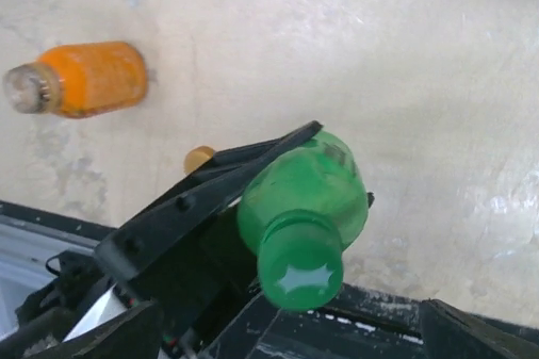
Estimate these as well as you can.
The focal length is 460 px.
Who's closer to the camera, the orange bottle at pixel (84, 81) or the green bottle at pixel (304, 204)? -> green bottle
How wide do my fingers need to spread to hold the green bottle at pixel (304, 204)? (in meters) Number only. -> 0.058
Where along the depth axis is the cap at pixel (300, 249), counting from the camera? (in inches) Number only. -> 6.1
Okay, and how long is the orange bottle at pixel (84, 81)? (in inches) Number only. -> 4.7
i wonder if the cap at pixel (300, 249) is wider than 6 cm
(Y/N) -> N.
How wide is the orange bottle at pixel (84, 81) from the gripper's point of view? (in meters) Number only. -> 0.060
